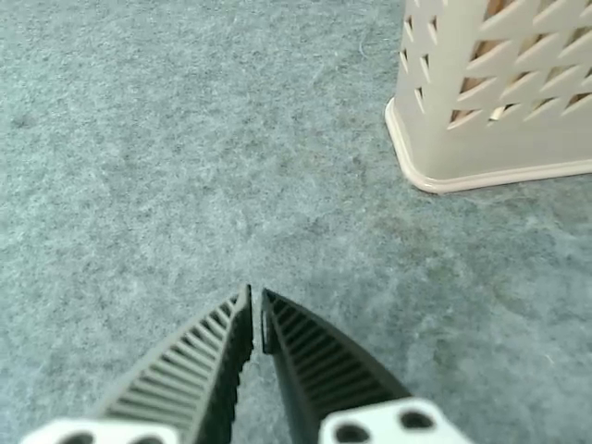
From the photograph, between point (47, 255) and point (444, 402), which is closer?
point (444, 402)

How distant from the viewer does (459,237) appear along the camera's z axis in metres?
0.183

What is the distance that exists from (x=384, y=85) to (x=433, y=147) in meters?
0.076

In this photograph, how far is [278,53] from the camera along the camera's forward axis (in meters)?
0.258

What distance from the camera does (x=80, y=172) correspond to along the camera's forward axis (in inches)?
9.03

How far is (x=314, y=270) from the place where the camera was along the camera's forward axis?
0.183 metres

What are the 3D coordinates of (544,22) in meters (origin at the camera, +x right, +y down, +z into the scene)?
(0.073, -0.059, 0.121)

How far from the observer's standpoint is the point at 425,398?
15.5 centimetres

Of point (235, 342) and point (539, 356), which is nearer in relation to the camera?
point (235, 342)

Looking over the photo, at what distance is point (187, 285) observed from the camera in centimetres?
18.7

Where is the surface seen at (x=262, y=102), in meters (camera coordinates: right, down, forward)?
(-0.019, -0.069, 0.239)

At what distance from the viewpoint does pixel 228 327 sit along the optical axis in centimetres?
10.5

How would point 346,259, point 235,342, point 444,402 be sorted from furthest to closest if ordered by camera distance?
1. point 346,259
2. point 444,402
3. point 235,342

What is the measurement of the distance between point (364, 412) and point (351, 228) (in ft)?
0.404

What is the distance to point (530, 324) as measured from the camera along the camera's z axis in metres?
0.163

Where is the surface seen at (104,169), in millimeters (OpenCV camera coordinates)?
(-103, -29, 228)

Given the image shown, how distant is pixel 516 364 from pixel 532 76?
0.339 feet

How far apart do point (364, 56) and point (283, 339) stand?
0.197 metres

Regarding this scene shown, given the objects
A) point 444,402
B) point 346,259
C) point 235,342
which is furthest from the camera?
point 346,259

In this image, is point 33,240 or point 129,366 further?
point 33,240

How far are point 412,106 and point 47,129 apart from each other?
211 mm

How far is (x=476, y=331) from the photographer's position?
16.4 cm

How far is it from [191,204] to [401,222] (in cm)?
10.3
